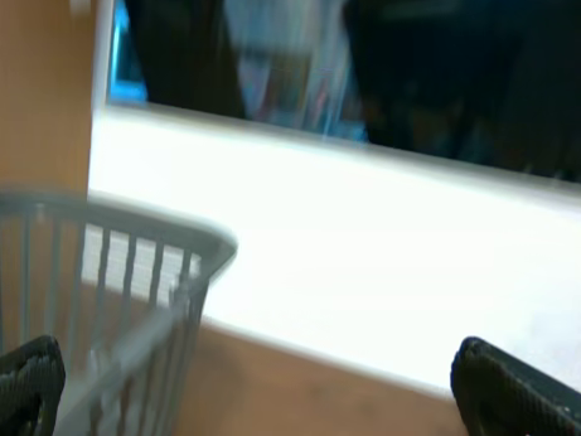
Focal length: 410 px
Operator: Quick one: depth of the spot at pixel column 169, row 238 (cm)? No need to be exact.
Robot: It's 45 cm away.
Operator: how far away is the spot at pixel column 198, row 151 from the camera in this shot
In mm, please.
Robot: About 720 mm from the camera.
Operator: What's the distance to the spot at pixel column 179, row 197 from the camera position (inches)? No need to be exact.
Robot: Estimated at 29 in.
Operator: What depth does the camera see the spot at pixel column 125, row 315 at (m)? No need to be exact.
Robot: 0.48 m, roughly.
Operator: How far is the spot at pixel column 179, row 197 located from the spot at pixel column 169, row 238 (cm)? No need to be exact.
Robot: My estimate is 31 cm.
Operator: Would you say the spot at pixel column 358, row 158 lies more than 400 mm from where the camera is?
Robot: Yes.
